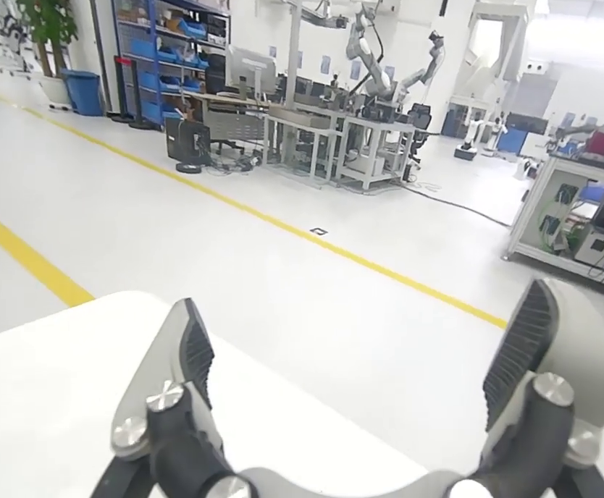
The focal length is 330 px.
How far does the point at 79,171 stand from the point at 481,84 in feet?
24.64

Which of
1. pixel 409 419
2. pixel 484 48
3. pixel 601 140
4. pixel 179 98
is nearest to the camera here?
pixel 409 419

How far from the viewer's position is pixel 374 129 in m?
3.82

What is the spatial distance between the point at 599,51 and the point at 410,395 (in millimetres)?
8035

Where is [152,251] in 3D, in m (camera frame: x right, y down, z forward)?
(-0.921, 0.034, 2.237)

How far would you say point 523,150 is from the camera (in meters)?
6.88

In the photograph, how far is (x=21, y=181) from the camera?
296.0 cm

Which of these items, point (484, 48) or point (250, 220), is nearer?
point (250, 220)

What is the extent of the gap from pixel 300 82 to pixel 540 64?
515.2cm

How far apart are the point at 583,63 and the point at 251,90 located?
6498 mm

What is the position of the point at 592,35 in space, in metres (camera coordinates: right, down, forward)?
(5.516, -4.039, 5.666)

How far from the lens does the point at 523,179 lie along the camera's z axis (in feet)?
20.91

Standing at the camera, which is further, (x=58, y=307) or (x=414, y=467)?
(x=58, y=307)

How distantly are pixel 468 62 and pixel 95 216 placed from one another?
302.16 inches

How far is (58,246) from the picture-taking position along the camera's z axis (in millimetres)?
2148

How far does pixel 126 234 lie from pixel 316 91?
11.106 feet

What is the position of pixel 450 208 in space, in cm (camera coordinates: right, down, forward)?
(194.2, -52.0, 398.4)

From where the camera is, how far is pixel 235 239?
8.251 ft

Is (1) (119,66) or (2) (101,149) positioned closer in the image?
(2) (101,149)

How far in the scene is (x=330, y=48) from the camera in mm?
6140

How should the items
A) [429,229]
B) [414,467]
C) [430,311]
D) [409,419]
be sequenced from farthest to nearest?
[429,229]
[430,311]
[409,419]
[414,467]

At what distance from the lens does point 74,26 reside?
5.34 m

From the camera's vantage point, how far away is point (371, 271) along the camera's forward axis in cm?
230.4
